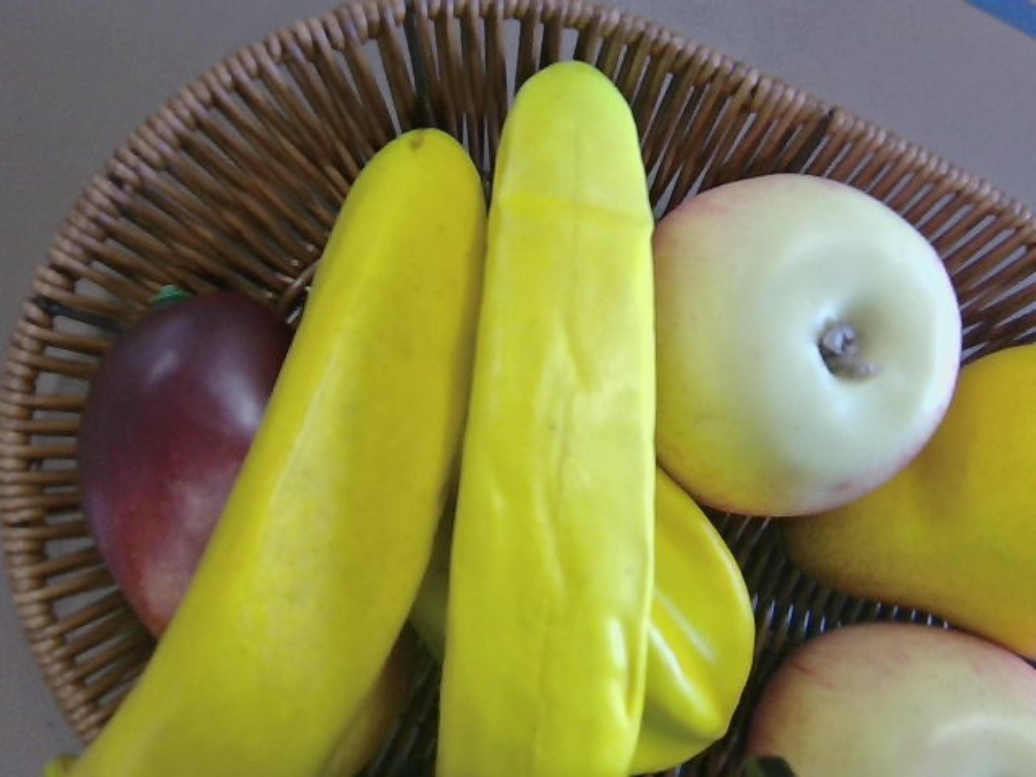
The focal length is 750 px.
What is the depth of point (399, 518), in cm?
13.8
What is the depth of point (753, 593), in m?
0.22
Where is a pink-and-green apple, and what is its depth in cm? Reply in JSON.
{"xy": [806, 332], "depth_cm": 15.2}
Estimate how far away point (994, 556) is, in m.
0.17
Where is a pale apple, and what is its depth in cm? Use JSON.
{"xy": [876, 700], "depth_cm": 17.0}
